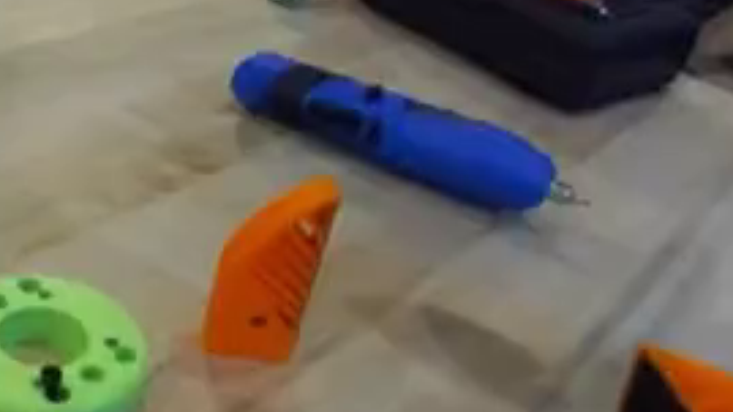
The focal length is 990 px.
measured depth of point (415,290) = 532 millimeters.
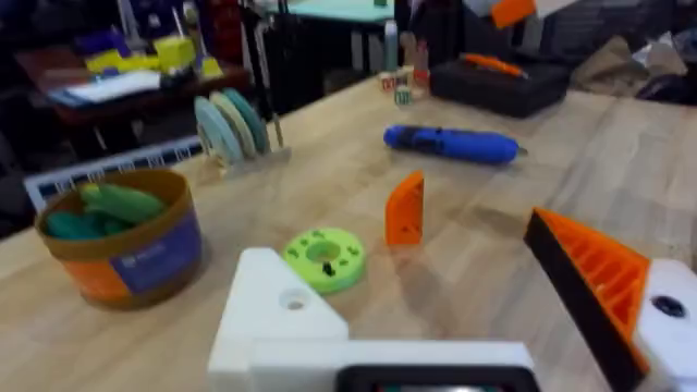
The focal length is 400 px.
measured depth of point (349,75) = 2619 millimeters.
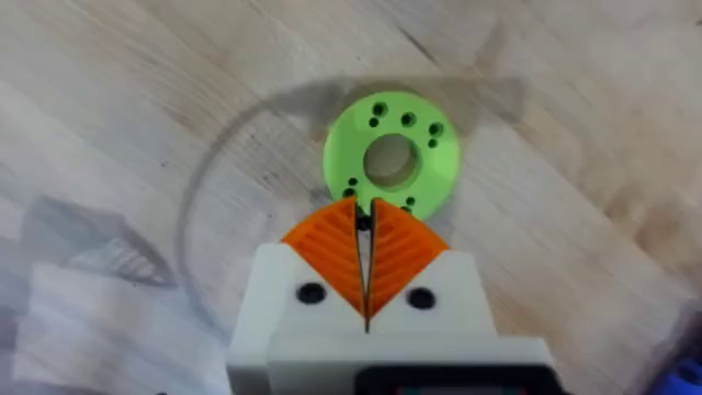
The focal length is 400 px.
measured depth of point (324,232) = 173 millimeters.
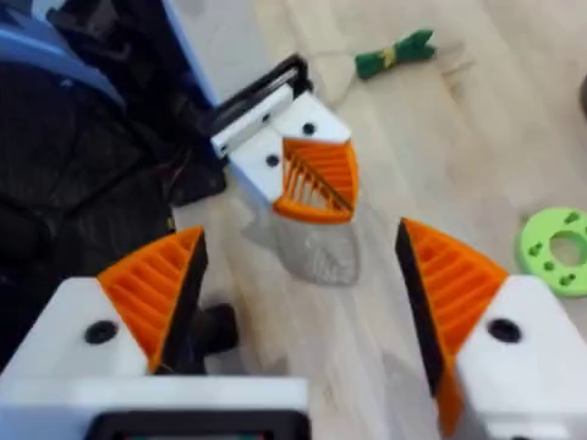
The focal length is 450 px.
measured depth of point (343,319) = 463 millimeters.
